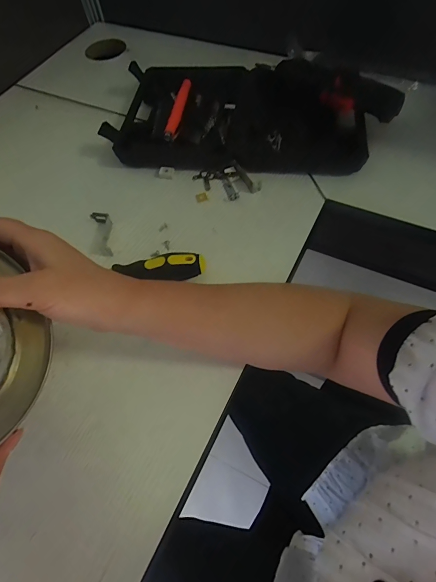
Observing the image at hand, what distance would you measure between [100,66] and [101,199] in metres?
0.35

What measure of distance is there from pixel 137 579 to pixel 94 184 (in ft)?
1.46

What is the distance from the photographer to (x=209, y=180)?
47.0 cm

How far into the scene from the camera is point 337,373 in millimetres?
326

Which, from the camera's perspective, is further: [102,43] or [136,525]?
[102,43]

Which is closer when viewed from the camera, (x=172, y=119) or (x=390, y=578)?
(x=390, y=578)

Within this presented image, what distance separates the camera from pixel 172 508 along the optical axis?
0.964ft

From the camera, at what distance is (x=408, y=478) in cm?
25.3

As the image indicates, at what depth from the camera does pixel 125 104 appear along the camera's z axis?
1.873 feet

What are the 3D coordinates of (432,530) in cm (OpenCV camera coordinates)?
(13.3, 14.9, 21.4)

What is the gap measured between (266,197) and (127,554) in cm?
40.0

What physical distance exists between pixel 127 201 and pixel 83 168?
0.356 feet

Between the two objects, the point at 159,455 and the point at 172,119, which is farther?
the point at 172,119

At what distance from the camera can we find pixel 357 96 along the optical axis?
44.5 centimetres

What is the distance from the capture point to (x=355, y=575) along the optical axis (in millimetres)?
238

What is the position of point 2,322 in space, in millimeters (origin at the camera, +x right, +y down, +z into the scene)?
(-141, 21, 224)

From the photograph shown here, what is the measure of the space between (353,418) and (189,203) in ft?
1.25

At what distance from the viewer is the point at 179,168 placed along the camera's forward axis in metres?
0.49

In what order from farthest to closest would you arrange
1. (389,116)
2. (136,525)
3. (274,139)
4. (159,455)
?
(274,139) > (389,116) > (159,455) > (136,525)

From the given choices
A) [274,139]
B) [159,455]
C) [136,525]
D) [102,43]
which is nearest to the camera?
[136,525]

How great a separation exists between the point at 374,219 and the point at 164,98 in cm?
37.2

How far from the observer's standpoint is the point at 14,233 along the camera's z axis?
23.3 centimetres

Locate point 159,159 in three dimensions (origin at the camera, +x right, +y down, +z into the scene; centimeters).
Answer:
(-8.4, -18.9, 49.3)
